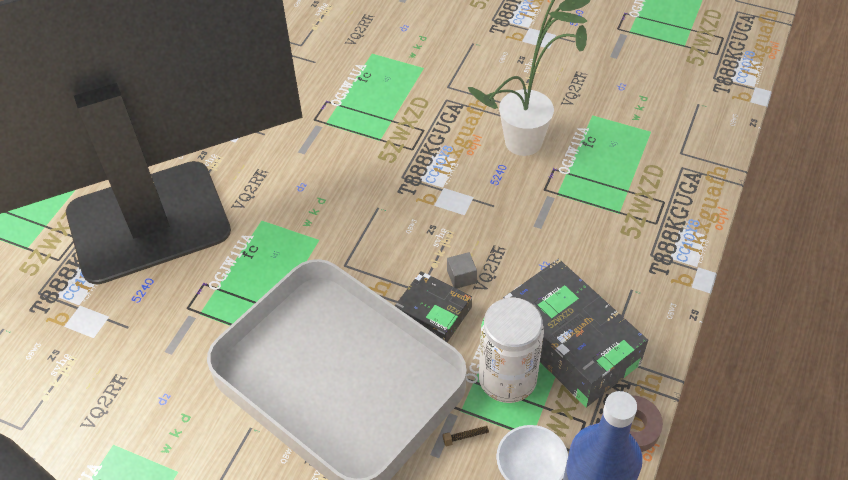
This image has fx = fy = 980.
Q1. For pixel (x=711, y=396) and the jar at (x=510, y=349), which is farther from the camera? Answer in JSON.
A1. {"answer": "pixel (x=711, y=396)"}

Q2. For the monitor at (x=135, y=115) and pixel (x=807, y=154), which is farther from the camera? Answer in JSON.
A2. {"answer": "pixel (x=807, y=154)"}

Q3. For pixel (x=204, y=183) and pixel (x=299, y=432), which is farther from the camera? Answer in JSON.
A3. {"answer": "pixel (x=204, y=183)"}

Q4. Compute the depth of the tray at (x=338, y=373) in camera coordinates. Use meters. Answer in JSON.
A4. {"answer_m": 1.30}

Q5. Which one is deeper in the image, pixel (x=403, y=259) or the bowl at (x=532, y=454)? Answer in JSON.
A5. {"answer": "pixel (x=403, y=259)"}

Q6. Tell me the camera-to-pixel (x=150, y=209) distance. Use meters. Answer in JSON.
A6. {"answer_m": 1.41}

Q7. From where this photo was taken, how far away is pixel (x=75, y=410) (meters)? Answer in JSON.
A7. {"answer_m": 1.28}

